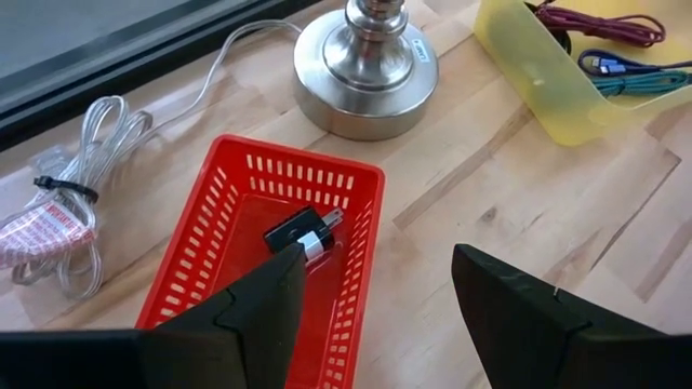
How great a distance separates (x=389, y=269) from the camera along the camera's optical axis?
0.251m

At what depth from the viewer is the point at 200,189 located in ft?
0.650

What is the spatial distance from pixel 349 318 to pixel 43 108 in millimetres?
268

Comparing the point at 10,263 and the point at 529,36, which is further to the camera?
the point at 529,36

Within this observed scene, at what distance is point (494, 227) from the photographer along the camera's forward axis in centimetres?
27.5

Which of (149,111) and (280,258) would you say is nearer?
(280,258)

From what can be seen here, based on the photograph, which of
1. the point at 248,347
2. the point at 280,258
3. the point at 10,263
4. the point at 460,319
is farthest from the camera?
the point at 460,319

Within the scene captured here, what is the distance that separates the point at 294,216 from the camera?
228 mm

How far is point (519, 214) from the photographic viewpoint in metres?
0.282

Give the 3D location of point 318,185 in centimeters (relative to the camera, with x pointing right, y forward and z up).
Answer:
(-2.1, 23.7, 0.8)

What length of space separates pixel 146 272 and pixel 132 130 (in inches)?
3.98

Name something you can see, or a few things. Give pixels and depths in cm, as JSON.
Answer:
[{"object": "red basket", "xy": [216, 259], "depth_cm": 23.0}]

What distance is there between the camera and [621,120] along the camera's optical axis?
275 millimetres

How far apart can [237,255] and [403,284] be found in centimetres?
11.8

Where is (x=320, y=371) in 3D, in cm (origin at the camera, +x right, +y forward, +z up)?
(-1.8, 21.7, -10.8)

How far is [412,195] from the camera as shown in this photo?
27.8 centimetres

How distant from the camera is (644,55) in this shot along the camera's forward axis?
381mm

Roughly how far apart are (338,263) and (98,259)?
152 mm
